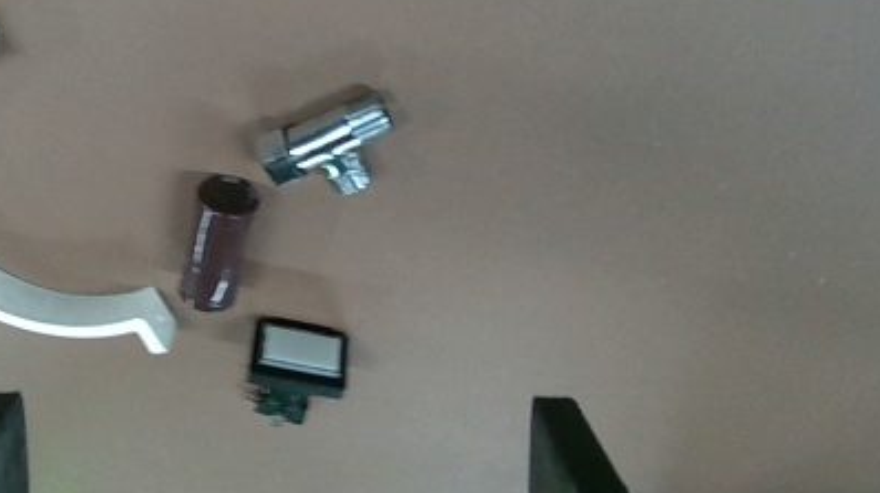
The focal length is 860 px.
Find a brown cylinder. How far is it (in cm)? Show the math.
Position in the image: (228, 200)
Endpoints: (208, 309), (231, 174)
Size in the image = √((231 - 208)² + (309 - 174)²) = 137 px
Real size ≈ 6.6 cm
Depth = focal length × real size / size in the image = 860 × 6.6 / 137 = 41.4 cm
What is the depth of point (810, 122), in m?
0.384
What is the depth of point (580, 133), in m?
0.389
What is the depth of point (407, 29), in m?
0.365
